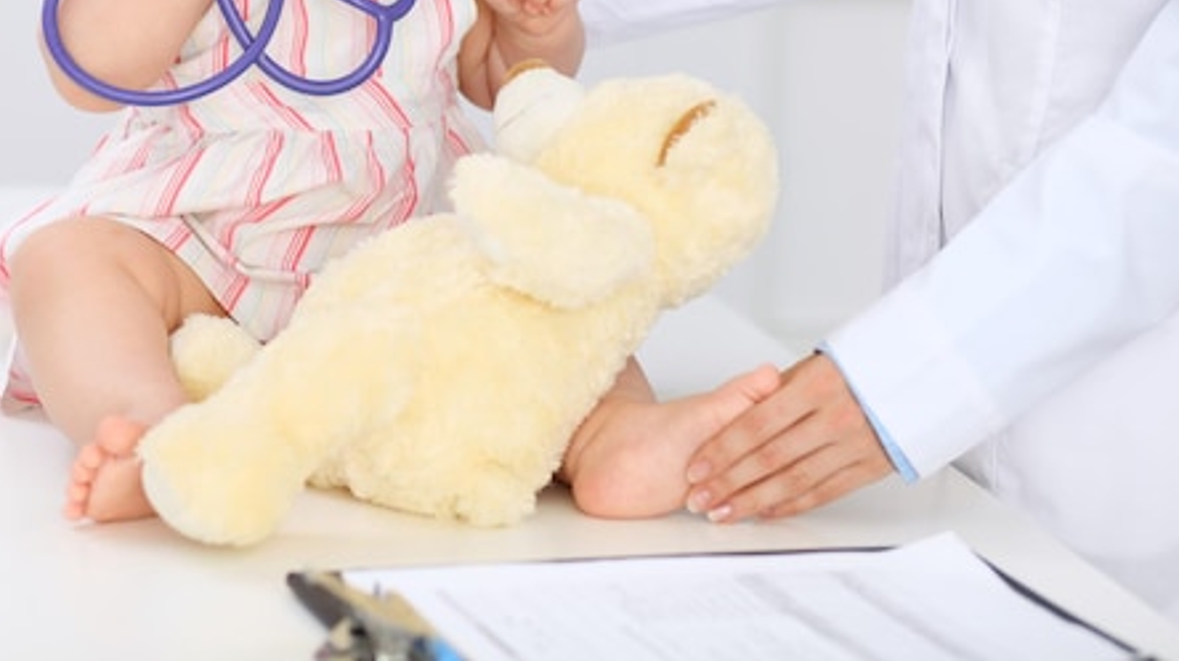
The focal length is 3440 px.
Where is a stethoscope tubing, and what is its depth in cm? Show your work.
Position in the image: (232, 14)
Opposite edges: (41, 19), (410, 9)
Span in the image = √((410 - 41)² + (19 - 9)²) = 369 px
Real span ≈ 17.5 cm
Depth = focal length × real span / span in the image = 3440 × 17.5 / 369 = 163.1 cm
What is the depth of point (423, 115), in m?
1.70
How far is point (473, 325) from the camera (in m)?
1.49
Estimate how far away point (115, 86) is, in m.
1.62
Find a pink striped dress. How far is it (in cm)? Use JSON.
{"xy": [269, 144], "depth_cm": 165.2}
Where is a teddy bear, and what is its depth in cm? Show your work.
Position in the image: (473, 317)
Opposite edges: (171, 524), (760, 120)
Span in the image = √((760 - 171)² + (524 - 120)²) = 714 px
Real span ≈ 30.9 cm
Depth = focal length × real span / span in the image = 3440 × 30.9 / 714 = 148.9 cm
